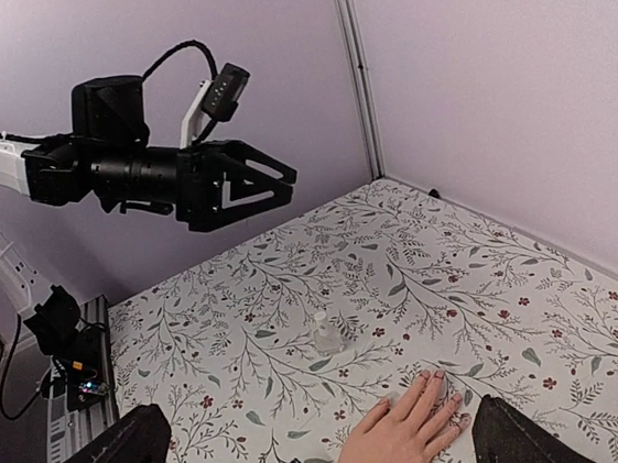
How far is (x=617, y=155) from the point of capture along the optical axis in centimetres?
40.1

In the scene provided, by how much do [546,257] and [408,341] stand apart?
0.278 metres

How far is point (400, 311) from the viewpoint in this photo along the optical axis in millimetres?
515

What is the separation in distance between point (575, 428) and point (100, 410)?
2.023 feet

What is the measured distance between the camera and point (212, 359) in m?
0.515

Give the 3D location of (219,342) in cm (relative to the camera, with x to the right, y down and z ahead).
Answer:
(-13.6, 16.8, 54.3)

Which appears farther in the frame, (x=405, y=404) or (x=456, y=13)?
(x=456, y=13)

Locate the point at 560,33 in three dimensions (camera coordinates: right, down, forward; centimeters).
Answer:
(35.7, -28.4, 40.1)

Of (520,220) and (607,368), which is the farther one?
(520,220)

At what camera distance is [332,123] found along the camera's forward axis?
0.867 m

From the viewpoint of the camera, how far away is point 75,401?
0.464 meters

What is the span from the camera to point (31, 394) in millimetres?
500

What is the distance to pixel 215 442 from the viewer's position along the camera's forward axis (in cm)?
39.0

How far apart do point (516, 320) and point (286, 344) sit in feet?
1.044

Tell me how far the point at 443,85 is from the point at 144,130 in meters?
0.555

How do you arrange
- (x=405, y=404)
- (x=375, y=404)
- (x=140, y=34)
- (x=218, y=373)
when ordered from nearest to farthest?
(x=405, y=404) < (x=375, y=404) < (x=218, y=373) < (x=140, y=34)

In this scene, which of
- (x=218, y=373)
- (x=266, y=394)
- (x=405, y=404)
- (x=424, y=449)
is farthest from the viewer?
(x=218, y=373)

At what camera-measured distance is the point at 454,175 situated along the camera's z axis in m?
0.734

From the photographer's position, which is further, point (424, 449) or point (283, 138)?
point (283, 138)

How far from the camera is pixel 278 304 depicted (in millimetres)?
594

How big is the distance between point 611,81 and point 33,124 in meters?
0.942

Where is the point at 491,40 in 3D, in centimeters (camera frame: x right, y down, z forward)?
(29.9, -31.6, 51.1)

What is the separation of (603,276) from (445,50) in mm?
476
